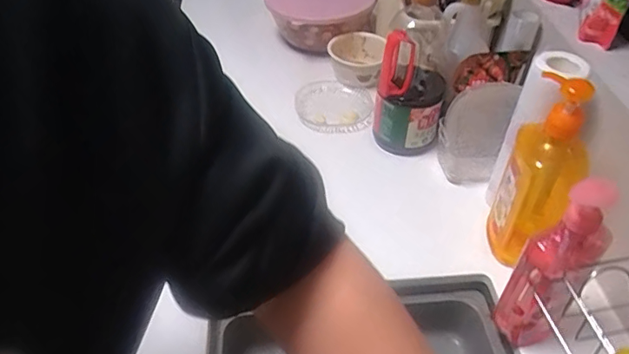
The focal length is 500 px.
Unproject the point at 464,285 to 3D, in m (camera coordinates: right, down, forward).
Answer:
(0.194, 0.141, 0.654)

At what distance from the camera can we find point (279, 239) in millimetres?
289

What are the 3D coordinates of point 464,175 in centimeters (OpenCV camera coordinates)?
(22.0, -0.2, 74.2)

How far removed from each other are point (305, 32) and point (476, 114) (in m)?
0.40

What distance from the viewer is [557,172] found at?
0.54 meters

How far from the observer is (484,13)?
75.3 centimetres

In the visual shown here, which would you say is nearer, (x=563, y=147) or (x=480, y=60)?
(x=563, y=147)

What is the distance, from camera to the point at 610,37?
59.7cm

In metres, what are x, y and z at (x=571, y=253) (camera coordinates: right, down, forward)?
(0.244, 0.073, 0.478)

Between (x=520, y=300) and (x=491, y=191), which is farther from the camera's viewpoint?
(x=491, y=191)

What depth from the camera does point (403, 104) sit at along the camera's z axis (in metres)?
0.76

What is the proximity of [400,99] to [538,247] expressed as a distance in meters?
0.33

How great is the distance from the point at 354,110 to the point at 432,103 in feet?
0.65

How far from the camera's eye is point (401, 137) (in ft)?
2.58

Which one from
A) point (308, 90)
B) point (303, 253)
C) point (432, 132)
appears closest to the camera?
point (303, 253)

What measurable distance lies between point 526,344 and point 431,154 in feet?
1.01

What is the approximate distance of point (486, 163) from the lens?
72.4 cm

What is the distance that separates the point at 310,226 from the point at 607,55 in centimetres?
54.2

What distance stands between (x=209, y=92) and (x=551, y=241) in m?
0.36

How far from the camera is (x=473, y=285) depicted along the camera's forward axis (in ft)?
2.13

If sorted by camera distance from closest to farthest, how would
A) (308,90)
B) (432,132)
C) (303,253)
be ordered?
(303,253) < (432,132) < (308,90)

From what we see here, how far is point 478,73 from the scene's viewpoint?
2.439 ft

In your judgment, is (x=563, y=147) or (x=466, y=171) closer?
(x=563, y=147)
